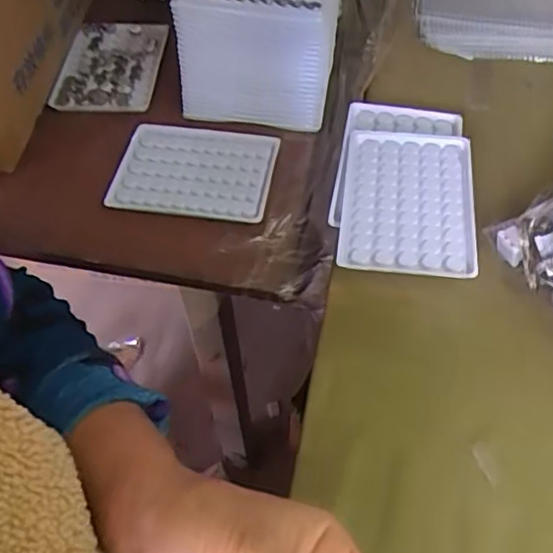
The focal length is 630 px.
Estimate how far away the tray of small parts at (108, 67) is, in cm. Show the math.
Opposite edges: (47, 105), (168, 26)
True size ≈ 14.2 cm
Size in the image = √((168 - 47)² + (105 - 26)²) = 145 px
Depth = focal length × true size / size in the image = 630 × 14.2 / 145 = 61.7 cm
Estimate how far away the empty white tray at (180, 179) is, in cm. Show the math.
Opposite edges: (119, 165), (271, 181)
True size ≈ 13.1 cm
Size in the image = √((271 - 119)² + (181 - 165)²) = 153 px
Depth = focal length × true size / size in the image = 630 × 13.1 / 153 = 53.9 cm
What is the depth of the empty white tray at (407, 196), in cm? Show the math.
Opposite edges: (406, 133), (406, 274)
True size ≈ 10.4 cm
Size in the image = 274 - 133 = 141 px
Depth = focal length × true size / size in the image = 630 × 10.4 / 141 = 46.5 cm
